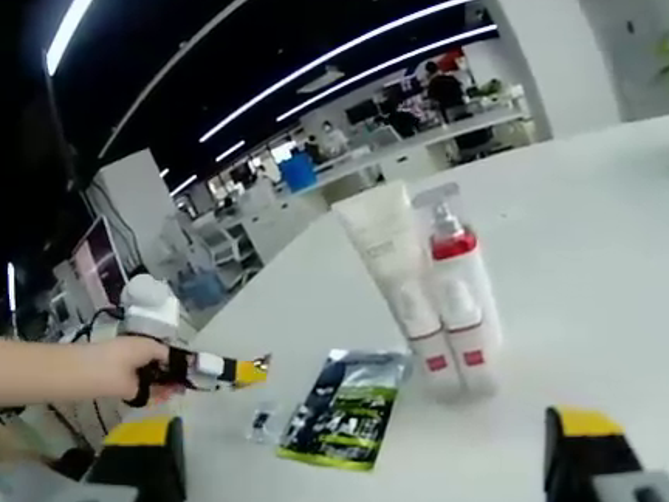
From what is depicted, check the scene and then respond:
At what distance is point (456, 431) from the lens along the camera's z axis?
21.7cm

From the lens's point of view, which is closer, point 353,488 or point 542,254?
point 353,488

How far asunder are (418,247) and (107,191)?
4.813 m

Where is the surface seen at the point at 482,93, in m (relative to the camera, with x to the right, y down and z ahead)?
(2.349, -2.633, 4.479)

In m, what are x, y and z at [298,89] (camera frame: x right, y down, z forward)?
(-0.659, -2.758, 5.029)

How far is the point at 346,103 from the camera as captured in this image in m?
5.253

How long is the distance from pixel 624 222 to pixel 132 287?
64.2 centimetres

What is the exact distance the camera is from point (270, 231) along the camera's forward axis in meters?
3.070

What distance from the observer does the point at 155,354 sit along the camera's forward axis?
0.971 ft

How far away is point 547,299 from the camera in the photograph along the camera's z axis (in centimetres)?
29.3

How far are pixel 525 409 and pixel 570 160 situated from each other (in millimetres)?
716

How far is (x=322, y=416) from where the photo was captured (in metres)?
0.300

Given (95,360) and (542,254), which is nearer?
(95,360)

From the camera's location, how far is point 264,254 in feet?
10.544

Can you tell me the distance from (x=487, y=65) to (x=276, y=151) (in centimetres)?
407.7

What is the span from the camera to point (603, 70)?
1587 mm

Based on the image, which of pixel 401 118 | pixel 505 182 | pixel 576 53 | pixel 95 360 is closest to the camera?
pixel 95 360

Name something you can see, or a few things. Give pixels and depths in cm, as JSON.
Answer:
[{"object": "dark green sachet", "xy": [341, 408], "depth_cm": 29.9}, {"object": "white tube", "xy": [386, 264], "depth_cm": 25.4}, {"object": "red collar", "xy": [454, 247], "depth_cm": 23.4}]
